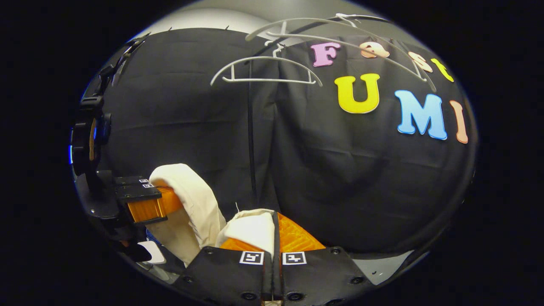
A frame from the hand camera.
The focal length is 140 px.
Q1. How far is the spot at (221, 198) from me, looking through this camera? A rough figure will do. Use a full sentence.
A1. The range from the camera to the spot at (221, 198) is 92 cm.

Q2. How far is the spot at (309, 182) from me, looking through this camera? A rough figure will do. Use a full sentence.
A2. The distance between the lens and the spot at (309, 182) is 88 cm.

Q3. Quick check: how far is the spot at (221, 198) from the spot at (277, 181)? A rough figure will do. Use a full sentence.
A3. A straight line from the spot at (221, 198) to the spot at (277, 181) would be 46 cm long.

Q4. I need to know which is nearer the camera, the spot at (216, 177) or the spot at (277, 181). Use a full sentence.
A4. In the depth comparison of the spot at (216, 177) and the spot at (277, 181), the closer one is the spot at (216, 177).

Q5. Determine whether the spot at (251, 197) is positioned at a distance of less than 60 cm from the camera. (Y/N)
A5. N

Q6. What is the distance between the camera and the spot at (339, 111)? A rough figure will do. Use a full sentence.
A6. The spot at (339, 111) is at a depth of 72 cm.

Q7. distance from camera to the spot at (258, 125)? A rough figure will do. Use a full sentence.
A7. Along the camera's viewing axis, the spot at (258, 125) is 99 cm out.

Q8. Measure how far the spot at (309, 182) and the spot at (216, 177) are from each other. A rough figure will do. Use a full sentence.
A8. The distance of the spot at (309, 182) from the spot at (216, 177) is about 64 cm.

